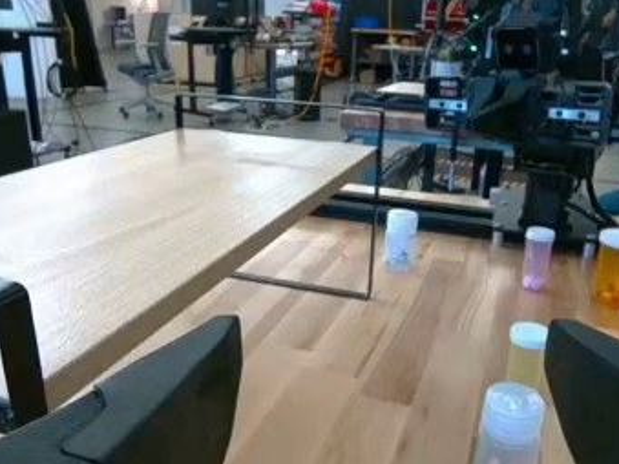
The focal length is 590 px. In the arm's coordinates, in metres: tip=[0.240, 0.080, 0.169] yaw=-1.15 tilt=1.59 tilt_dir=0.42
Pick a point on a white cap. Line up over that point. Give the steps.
White cap: at (528, 333)
Going straight down, the gripper lands: below the picture
Offset right in the picture ≈ 0.109 m
Offset up in the picture ≈ 0.251 m
Picture right, in the arm's axes = (cos(yaw), sin(yaw)) = (cos(-1.15), sin(-1.15)) = (0.408, -0.913)
Picture up, in the arm's axes = (-sin(yaw), cos(yaw)) = (0.913, 0.408)
Move = offset right * picture right + offset up * picture up = 0.109 * (0.408, -0.913) + 0.251 * (0.913, 0.408) = (0.274, 0.003) m
New position = tip + move = (0.240, 0.080) + (0.274, 0.003) = (0.514, 0.083) m
Distance to move = sqrt(0.274^2 + 0.003^2) = 0.274 m
Lined up before the move (within 0.02 m)? 0.274 >= 0.02, so no
